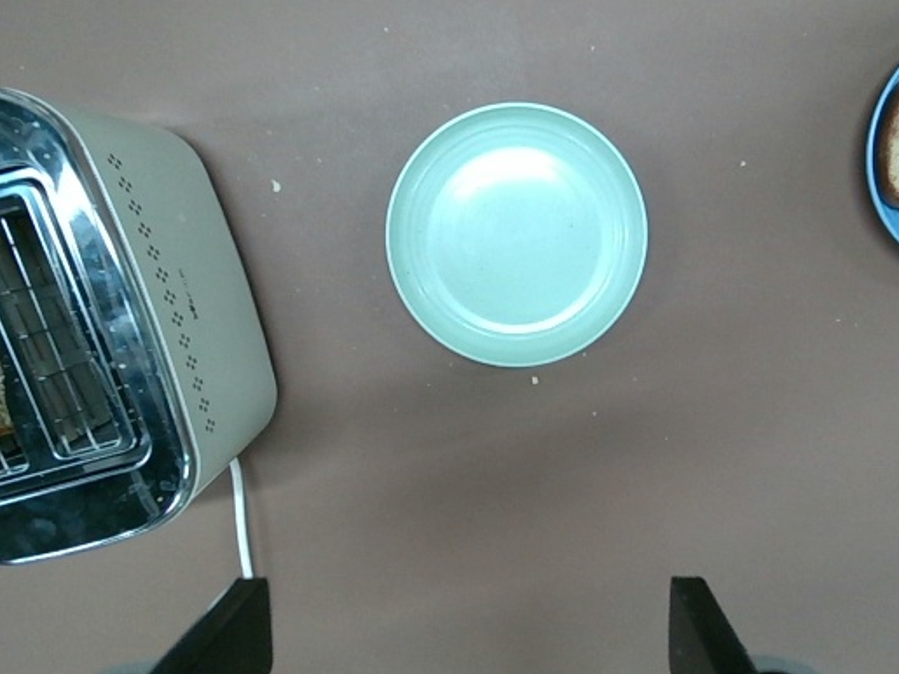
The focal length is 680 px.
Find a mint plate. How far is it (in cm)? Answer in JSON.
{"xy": [517, 234], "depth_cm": 53.1}
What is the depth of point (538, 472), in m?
0.573
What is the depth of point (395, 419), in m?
0.558
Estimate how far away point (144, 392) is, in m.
0.362
